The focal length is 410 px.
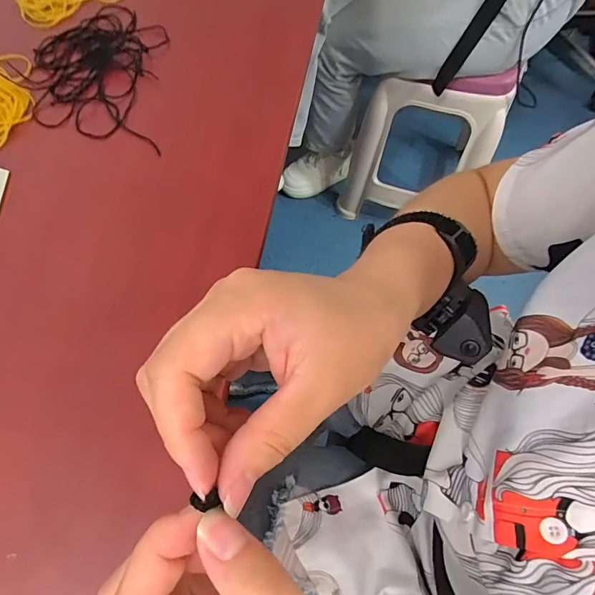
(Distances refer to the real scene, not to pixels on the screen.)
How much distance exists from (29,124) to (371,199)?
1011 millimetres

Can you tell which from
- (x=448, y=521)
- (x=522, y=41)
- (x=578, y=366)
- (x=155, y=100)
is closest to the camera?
(x=578, y=366)

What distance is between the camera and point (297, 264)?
1.279 meters

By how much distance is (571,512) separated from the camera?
20.4 cm

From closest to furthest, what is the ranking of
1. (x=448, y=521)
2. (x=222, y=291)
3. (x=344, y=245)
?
1. (x=222, y=291)
2. (x=448, y=521)
3. (x=344, y=245)

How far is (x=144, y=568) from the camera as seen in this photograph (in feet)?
0.385

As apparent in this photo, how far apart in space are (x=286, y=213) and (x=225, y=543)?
4.157 ft

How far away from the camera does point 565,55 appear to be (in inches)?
66.04

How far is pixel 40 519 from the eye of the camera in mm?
230

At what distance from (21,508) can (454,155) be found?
5.233 ft

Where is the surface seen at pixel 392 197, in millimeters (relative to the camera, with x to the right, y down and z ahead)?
(271, -277, 1243)

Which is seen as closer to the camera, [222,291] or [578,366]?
[222,291]

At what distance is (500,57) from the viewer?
885 mm

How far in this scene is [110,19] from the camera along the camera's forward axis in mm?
438

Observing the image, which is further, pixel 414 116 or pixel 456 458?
pixel 414 116

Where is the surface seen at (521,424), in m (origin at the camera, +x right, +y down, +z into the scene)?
(0.128, 0.075, 0.235)

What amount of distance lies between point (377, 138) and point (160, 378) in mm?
1114

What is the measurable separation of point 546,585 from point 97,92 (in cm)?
49.7

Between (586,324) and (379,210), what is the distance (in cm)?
113.0

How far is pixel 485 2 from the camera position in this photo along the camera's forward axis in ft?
2.616

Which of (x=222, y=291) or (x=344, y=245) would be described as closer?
(x=222, y=291)

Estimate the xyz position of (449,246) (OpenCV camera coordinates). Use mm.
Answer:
(92, -29, 260)

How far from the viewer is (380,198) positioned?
125.8 centimetres
